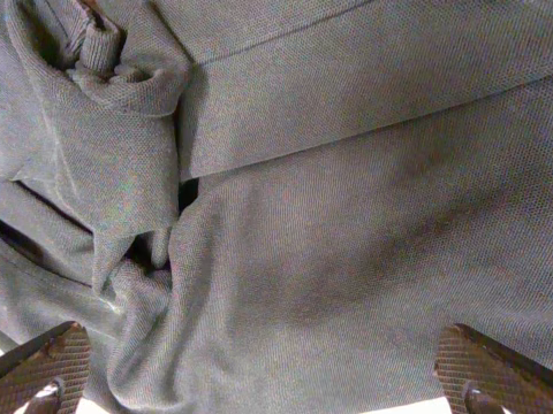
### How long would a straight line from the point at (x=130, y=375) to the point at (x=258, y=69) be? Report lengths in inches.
Somewhere around 6.3 in.

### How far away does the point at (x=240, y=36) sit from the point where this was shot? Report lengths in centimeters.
Its depth is about 13.8 cm.

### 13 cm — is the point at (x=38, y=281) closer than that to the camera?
No.

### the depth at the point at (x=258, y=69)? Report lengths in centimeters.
The point at (x=258, y=69) sits about 14.3 cm away.

